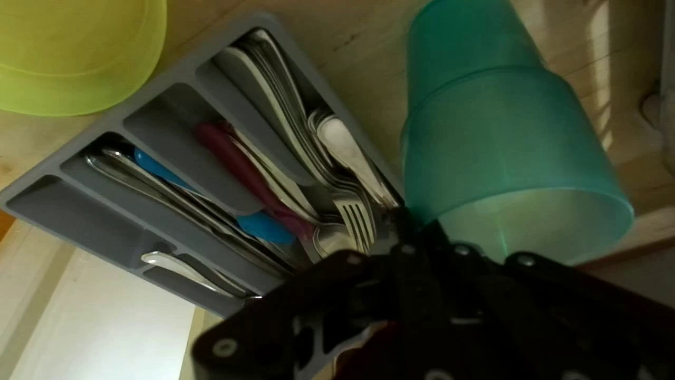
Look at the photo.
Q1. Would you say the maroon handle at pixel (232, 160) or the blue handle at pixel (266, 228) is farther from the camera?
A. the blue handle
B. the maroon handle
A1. A

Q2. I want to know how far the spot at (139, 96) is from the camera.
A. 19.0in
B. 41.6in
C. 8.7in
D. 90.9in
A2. C

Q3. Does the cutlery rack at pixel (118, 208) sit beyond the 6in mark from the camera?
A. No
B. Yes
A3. B

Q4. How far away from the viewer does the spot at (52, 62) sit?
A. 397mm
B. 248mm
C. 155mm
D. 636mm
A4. B

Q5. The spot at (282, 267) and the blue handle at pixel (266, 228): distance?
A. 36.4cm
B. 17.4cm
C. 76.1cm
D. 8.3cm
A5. D

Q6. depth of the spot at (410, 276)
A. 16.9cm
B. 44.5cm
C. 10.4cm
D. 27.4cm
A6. C

